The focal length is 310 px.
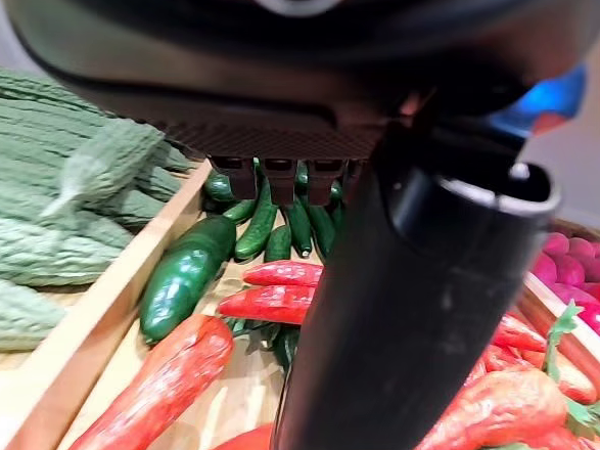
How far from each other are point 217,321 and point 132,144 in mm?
207

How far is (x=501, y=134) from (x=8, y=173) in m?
0.36

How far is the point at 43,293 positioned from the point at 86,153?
10.9cm

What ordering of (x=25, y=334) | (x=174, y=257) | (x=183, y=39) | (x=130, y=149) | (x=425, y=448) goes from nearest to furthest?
(x=183, y=39), (x=425, y=448), (x=25, y=334), (x=174, y=257), (x=130, y=149)

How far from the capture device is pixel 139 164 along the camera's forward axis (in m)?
0.30

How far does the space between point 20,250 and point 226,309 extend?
13.8 cm

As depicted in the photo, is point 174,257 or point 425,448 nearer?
point 425,448

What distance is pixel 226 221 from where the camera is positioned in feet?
1.05

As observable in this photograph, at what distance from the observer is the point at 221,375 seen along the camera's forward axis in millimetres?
191

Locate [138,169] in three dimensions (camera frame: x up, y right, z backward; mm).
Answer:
(53, -153, -302)

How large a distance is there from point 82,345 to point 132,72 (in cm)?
15.7

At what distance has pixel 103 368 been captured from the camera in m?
0.18

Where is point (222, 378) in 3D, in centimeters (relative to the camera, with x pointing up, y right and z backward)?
(-9.4, -4.8, -18.9)

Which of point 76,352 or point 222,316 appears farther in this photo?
point 222,316

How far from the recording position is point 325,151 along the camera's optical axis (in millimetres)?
78

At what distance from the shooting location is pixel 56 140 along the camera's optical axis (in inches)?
13.90

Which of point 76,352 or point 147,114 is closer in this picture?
point 147,114

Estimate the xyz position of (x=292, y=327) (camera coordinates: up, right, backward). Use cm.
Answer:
(-7.2, -0.5, -21.7)

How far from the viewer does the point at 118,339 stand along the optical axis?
0.626ft

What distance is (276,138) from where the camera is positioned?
0.07 metres

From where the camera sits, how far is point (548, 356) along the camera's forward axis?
0.20 meters

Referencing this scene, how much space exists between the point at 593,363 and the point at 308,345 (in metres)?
0.30

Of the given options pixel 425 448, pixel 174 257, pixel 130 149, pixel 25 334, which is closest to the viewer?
pixel 425 448
